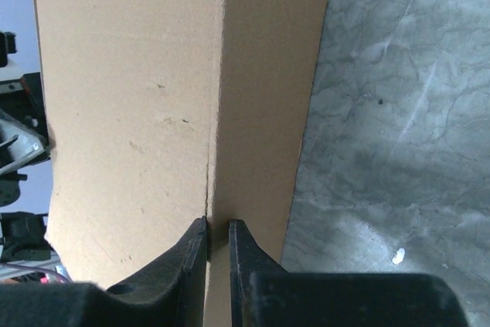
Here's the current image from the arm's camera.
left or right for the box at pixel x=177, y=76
left
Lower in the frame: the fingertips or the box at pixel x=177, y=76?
the fingertips
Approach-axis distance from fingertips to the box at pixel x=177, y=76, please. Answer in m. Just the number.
0.066
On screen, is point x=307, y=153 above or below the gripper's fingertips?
above
